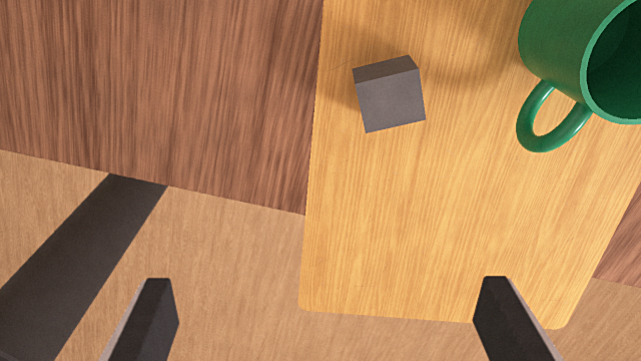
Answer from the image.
**Camera distance of the mug at (564, 59) (cm)? Reply in plain English.**
Along the camera's viewing axis, the mug at (564, 59) is 22 centimetres out.

**Estimate the depth separation of the point at (335, 246) relative to the block at (390, 93). Use cm. Reply in plain English.**
The distance from the camera to the point at (335, 246) exceeds that to the block at (390, 93) by 10 centimetres.

**How far is the block at (390, 93) from the mug at (564, 59) (cm)? Reply in plain English.**
The distance separating the block at (390, 93) and the mug at (564, 59) is roughly 9 centimetres.

**what is distance of the point at (11, 48) to the camera
Use cm. Reply in plain English.**
The point at (11, 48) is at a depth of 28 centimetres.

**depth of the point at (510, 179)
Use cm. Reply in plain English.**
The camera sees the point at (510, 179) at a depth of 32 centimetres.

**Tell me how far it is between the point at (11, 48) and the point at (335, 246). Use cm. Reply in plain English.**
The distance of the point at (11, 48) from the point at (335, 246) is about 26 centimetres.

**Now find how far the point at (480, 35) is from the point at (593, 173). Use cm. Reply in plain English.**
The estimated distance from the point at (480, 35) to the point at (593, 173) is 14 centimetres.

